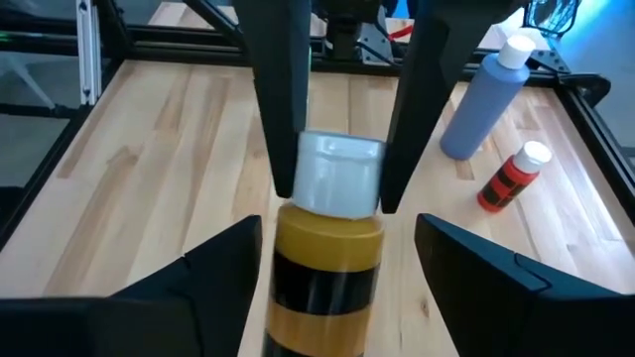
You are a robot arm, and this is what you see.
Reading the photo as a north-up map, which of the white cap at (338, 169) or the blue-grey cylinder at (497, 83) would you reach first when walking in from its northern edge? the blue-grey cylinder
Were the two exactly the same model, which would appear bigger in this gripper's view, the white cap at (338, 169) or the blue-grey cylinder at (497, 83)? the white cap
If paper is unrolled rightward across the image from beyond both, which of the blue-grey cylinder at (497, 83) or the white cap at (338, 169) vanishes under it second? the blue-grey cylinder
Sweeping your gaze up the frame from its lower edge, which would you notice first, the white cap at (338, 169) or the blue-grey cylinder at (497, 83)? the white cap
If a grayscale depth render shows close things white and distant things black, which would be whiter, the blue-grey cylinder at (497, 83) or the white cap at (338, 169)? the white cap
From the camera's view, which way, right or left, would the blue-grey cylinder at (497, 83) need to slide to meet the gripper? left
